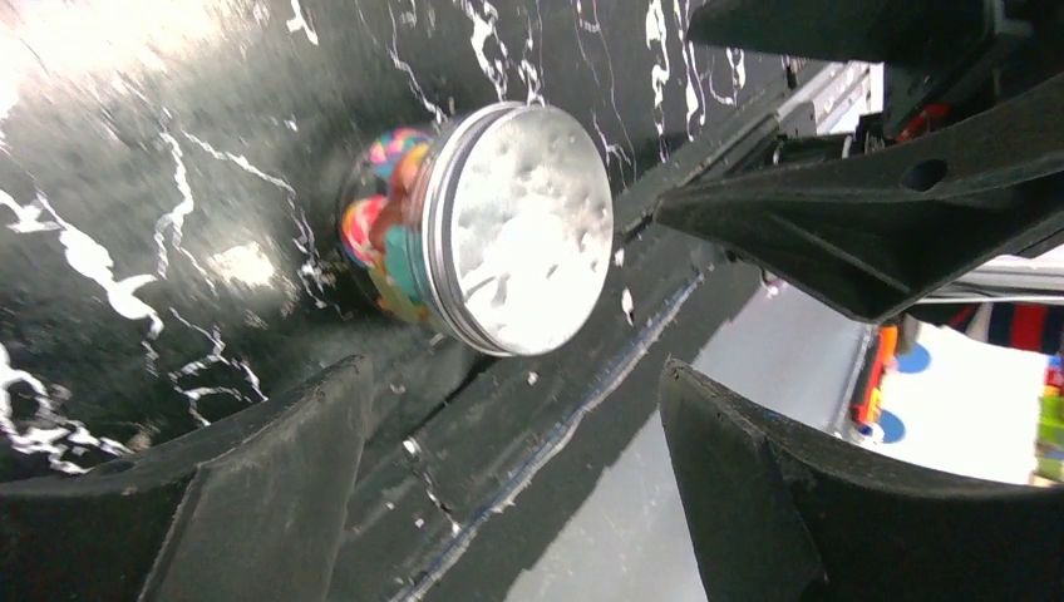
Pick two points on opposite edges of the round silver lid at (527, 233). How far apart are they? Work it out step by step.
Real size ≈ 7.9 cm
Edge pixels: (523, 354), (532, 105)
Size in pixels = √((532 − 523)² + (354 − 105)²) = 249 px
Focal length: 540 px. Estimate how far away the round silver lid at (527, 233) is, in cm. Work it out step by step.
Depth = focal length × real size / size in pixels = 540 × 7.9 / 249 = 17.1 cm
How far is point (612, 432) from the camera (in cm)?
34.2
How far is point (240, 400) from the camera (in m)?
0.184
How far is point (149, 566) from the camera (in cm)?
6.2
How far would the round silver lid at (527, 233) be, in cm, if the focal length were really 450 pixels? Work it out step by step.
Depth = focal length × real size / size in pixels = 450 × 7.9 / 249 = 14.3 cm
